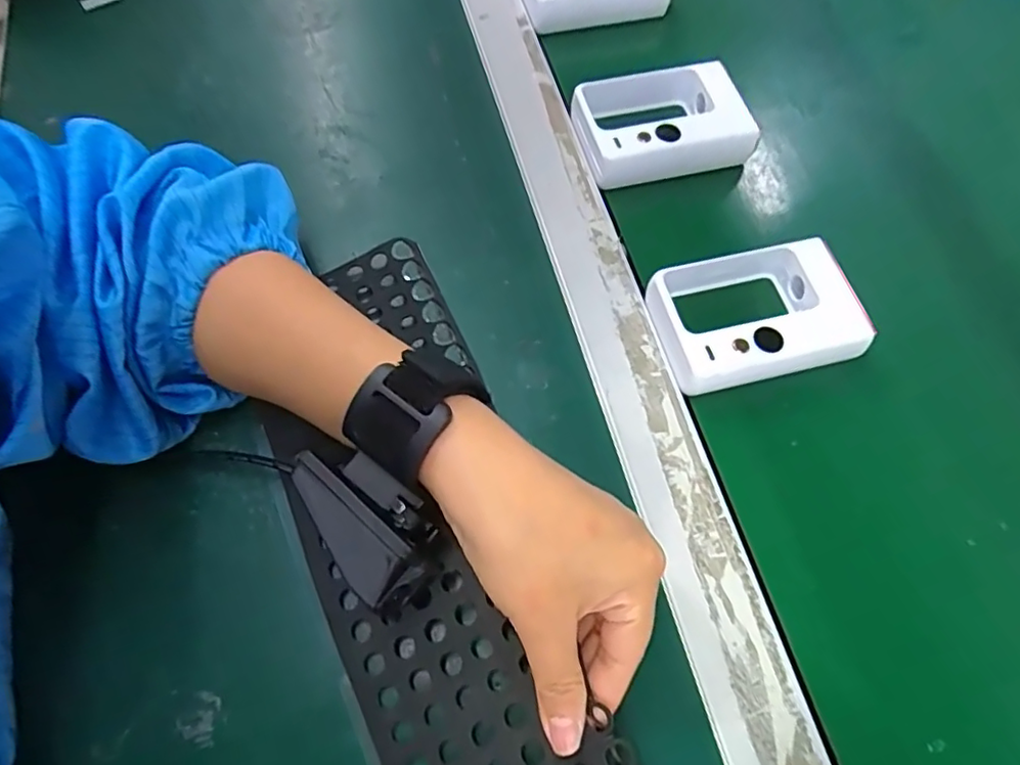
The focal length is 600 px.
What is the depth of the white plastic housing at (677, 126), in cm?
35.7
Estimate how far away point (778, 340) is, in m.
0.290
